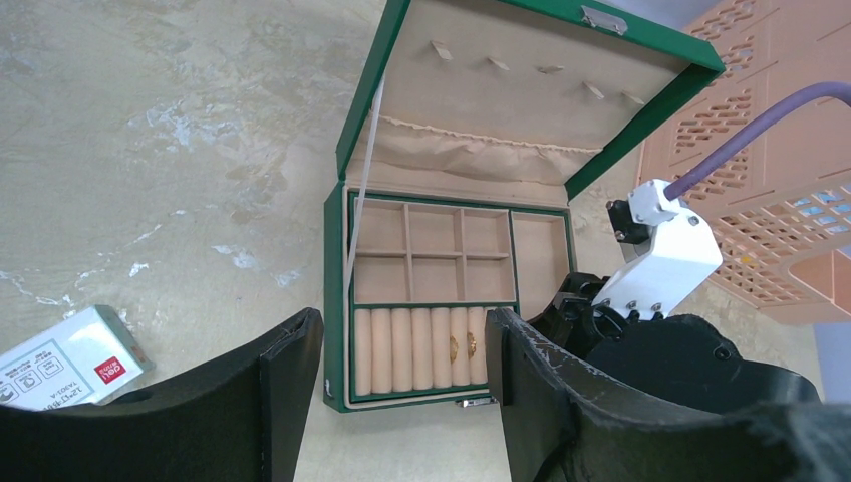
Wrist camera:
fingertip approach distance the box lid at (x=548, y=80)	8.0 inches
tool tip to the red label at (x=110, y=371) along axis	1.6 inches
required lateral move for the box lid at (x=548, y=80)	right
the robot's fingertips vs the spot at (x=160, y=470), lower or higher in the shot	higher
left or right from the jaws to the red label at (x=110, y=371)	left
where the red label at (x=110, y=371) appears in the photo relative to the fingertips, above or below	below
